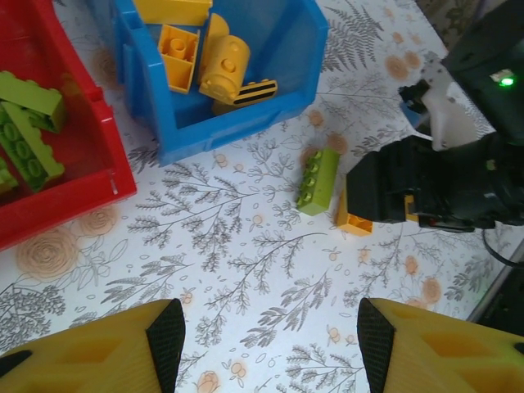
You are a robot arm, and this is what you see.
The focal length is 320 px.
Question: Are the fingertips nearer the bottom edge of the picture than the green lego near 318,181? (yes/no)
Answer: yes

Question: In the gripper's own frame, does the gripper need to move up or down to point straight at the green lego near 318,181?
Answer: down

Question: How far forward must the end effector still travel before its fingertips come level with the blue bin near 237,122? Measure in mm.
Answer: approximately 198 mm

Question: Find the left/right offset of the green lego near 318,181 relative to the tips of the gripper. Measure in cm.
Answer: right by 4.9 cm

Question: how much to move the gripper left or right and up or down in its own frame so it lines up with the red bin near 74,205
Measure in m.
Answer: left by 0.137 m, then down by 0.032 m

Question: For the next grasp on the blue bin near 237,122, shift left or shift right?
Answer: left

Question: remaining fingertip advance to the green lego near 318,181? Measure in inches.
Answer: approximately 8.5 in

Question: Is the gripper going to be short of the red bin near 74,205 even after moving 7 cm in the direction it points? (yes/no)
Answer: yes

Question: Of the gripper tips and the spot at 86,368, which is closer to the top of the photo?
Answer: the gripper tips

